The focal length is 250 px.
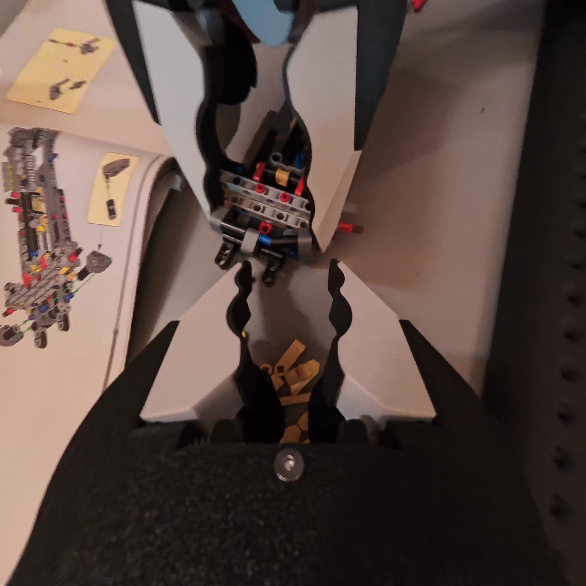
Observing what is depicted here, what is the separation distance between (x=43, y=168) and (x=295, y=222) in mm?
164

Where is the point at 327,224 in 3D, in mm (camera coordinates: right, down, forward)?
(19, -37, 134)

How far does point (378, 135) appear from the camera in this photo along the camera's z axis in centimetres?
19.0

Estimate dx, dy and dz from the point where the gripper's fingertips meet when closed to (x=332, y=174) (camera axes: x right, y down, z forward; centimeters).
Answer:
(1.8, -3.9, -4.1)

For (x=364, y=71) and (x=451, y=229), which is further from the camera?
(x=451, y=229)

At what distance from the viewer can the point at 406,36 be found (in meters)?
0.213

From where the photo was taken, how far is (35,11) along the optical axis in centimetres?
21.3

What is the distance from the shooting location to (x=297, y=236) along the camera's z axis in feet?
0.470

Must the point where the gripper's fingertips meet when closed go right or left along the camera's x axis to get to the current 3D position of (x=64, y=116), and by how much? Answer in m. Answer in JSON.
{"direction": "left", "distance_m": 0.173}

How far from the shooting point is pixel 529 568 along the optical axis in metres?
0.040

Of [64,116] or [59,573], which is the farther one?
[64,116]

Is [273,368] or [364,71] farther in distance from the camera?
[273,368]

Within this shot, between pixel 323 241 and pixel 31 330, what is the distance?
0.185 metres

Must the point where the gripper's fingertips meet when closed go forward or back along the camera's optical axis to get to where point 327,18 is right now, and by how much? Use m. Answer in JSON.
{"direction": "back", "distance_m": 0.075}

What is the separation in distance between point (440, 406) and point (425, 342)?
0.080ft

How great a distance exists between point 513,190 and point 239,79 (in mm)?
199

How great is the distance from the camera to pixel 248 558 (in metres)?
0.039

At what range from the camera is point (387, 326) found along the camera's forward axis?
91 millimetres

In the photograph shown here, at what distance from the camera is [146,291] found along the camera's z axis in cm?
16.2

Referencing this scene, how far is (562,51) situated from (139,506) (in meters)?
0.357

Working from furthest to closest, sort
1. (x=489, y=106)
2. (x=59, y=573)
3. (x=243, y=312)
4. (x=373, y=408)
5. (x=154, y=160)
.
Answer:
(x=489, y=106) → (x=154, y=160) → (x=243, y=312) → (x=373, y=408) → (x=59, y=573)

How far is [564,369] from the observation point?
0.131 metres

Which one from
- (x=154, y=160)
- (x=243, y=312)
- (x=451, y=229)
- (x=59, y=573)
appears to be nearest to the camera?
(x=59, y=573)

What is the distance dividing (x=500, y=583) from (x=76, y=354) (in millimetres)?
195

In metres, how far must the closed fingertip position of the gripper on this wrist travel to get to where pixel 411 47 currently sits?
0.228

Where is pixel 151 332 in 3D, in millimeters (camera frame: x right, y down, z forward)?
(-90, 25, 156)

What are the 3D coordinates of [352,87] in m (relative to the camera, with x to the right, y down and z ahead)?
(0.021, -0.073, 0.088)
